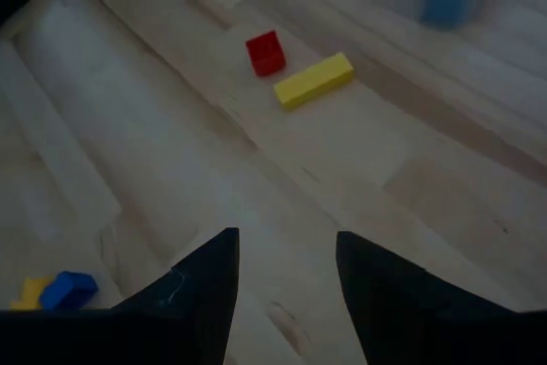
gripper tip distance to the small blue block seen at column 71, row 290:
0.258 m
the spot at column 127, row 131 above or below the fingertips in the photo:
above
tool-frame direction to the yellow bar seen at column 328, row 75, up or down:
up
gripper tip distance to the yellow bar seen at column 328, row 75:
0.234 m
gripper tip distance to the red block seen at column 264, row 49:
0.262 m
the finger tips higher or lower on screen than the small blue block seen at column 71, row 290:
higher
